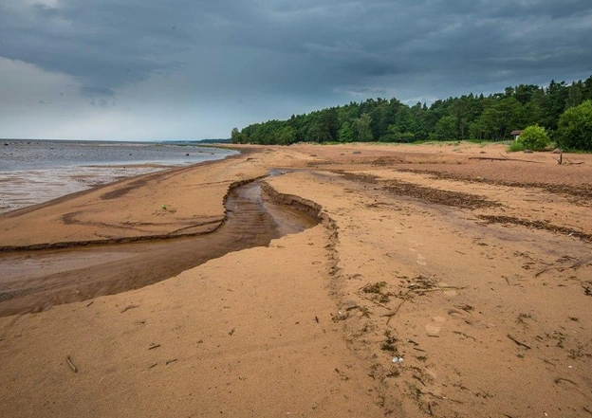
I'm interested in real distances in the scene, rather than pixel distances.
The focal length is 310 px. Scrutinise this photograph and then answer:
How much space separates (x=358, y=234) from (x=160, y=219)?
518cm

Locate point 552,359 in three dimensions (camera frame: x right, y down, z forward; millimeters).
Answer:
(2035, 1196, 2514)

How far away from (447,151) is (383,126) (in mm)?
43767

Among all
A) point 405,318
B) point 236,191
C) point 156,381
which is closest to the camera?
point 156,381

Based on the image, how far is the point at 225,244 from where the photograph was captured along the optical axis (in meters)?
6.49

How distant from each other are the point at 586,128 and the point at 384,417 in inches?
1192

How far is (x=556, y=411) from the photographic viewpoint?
81.2 inches

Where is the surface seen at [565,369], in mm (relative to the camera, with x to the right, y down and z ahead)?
(2058, 1222, 2418)

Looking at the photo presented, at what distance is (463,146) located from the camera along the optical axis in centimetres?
3943

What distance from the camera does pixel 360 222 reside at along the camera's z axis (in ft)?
22.3

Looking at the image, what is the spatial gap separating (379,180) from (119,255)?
11.2 metres

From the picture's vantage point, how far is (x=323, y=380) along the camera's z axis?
2.42 m

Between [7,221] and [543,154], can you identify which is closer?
[7,221]

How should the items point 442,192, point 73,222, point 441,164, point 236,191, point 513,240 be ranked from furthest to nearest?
1. point 441,164
2. point 236,191
3. point 442,192
4. point 73,222
5. point 513,240

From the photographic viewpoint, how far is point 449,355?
257 centimetres

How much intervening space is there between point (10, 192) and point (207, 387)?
14.9 metres

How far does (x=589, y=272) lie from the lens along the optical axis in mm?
4024

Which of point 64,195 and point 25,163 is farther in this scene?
point 25,163

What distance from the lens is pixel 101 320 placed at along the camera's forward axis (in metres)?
3.40

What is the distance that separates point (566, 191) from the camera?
9.65 m

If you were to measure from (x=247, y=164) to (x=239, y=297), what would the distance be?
22.2 meters

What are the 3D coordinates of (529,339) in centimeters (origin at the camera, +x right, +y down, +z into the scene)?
(204, 114, 276)
